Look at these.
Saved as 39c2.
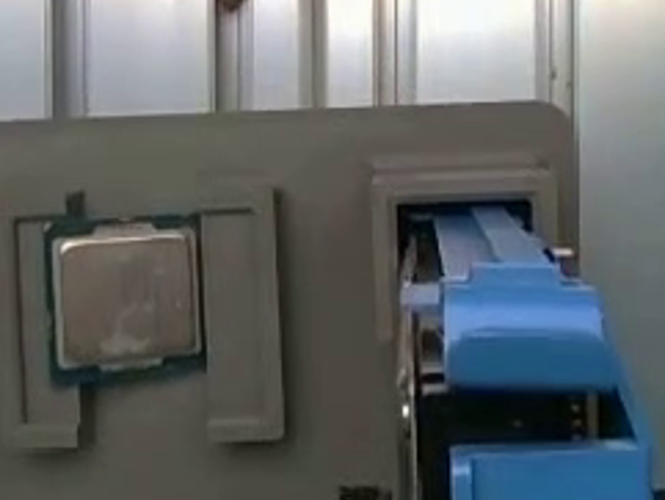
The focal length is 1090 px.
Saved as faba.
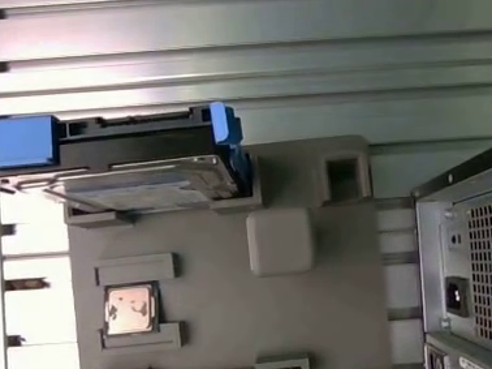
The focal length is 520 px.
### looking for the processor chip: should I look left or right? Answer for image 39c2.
left

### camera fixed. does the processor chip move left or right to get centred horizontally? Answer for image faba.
right

